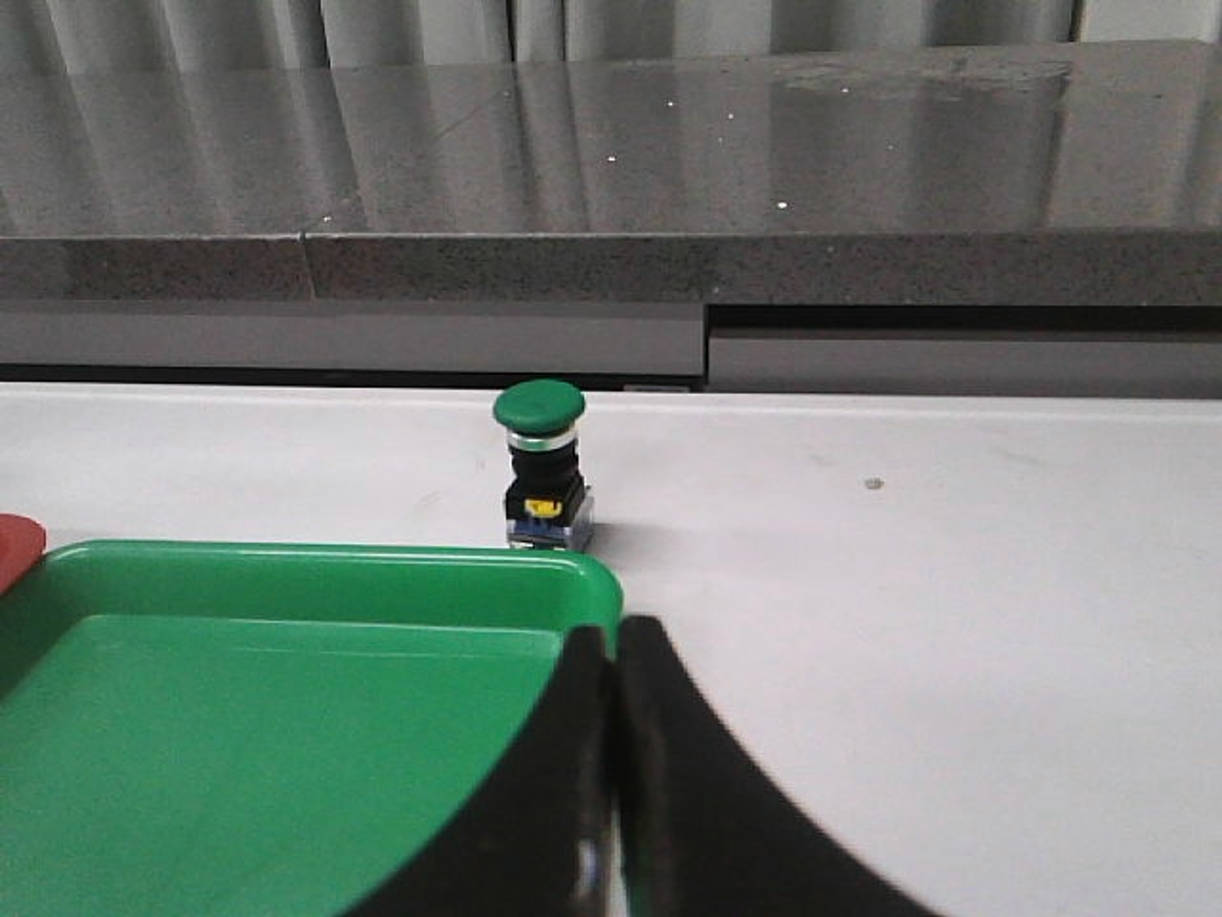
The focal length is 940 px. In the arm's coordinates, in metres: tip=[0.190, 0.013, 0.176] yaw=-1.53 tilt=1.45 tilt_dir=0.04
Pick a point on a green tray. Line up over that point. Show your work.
Green tray: at (243, 726)
Going straight down, the gripper lands: below the picture
Error right in the picture ≈ -0.140 m
Error up in the picture ≈ 0.165 m
Picture right, in the arm's axes = (cos(yaw), sin(yaw)) = (cos(-1.53), sin(-1.53)) = (0.041, -0.999)
Picture up, in the arm's axes = (-sin(yaw), cos(yaw)) = (0.999, 0.041)
Move = error right × picture right + error up × picture up = -0.140 × (0.041, -0.999) + 0.165 × (0.999, 0.041) = (0.159, 0.147) m
New position = tip + move = (0.190, 0.013) + (0.159, 0.147) = (0.349, 0.160) m
Length of the move = √(0.159² + 0.147²) = 0.217 m
Already lined up (within 0.02 m)? 0.217 ≥ 0.02, so no
